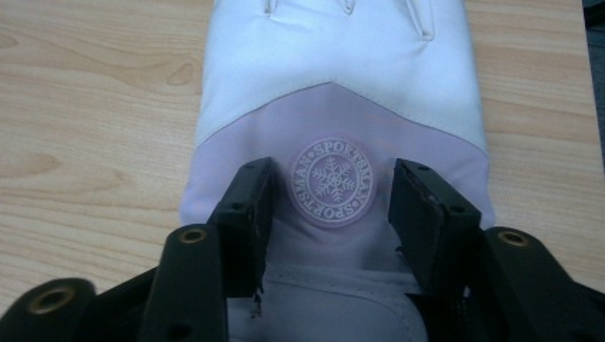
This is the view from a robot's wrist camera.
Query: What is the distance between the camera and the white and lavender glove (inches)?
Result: Roughly 4.1 inches.
